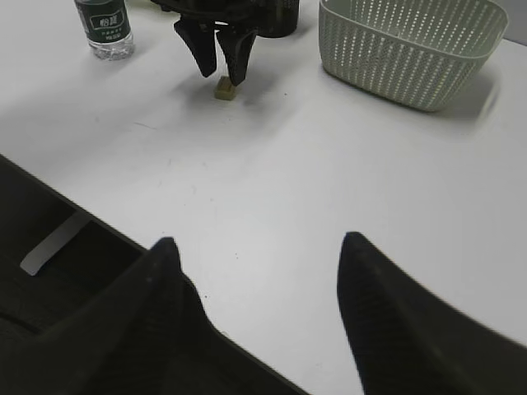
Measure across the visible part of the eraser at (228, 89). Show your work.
Real span ≈ 2.8 cm
Edges: (215, 85), (237, 92)
Span in the image = √((237 − 215)² + (92 − 85)²) = 23 px
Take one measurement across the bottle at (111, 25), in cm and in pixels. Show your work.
Real span ≈ 5.6 cm
Edges: (85, 32), (128, 22)
Span in the image = √((128 − 85)² + (32 − 22)²) = 44 px
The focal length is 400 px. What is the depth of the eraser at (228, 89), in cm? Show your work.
Distance = focal length × real span / span in the image = 400 × 2.8 / 23 = 48.7 cm
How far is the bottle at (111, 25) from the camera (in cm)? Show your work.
Distance = focal length × real span / span in the image = 400 × 5.6 / 44 = 50.9 cm
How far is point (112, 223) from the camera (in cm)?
39.6
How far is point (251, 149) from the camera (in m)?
0.458
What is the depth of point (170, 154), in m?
0.451
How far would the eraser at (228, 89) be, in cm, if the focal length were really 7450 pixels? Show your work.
Distance = focal length × real span / span in the image = 7450 × 2.8 / 23 = 907.0 cm
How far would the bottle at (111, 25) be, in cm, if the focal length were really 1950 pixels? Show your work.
Distance = focal length × real span / span in the image = 1950 × 5.6 / 44 = 248.2 cm
